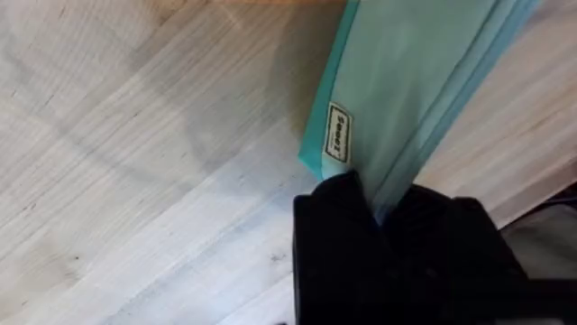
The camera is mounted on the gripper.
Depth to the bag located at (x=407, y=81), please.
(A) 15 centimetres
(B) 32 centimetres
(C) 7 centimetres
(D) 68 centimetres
(A)
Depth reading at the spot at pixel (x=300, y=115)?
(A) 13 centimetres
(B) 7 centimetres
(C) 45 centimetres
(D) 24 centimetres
(D)
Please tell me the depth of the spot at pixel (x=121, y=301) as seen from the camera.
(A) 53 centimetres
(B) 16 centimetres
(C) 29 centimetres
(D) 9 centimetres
(C)
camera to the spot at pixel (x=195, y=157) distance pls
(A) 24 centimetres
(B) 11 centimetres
(A)
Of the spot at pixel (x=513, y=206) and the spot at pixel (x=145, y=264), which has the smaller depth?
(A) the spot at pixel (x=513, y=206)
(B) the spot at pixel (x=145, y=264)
(B)
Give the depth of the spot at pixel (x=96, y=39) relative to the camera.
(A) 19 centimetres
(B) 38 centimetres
(A)
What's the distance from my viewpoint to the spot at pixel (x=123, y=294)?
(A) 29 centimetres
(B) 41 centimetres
(A)
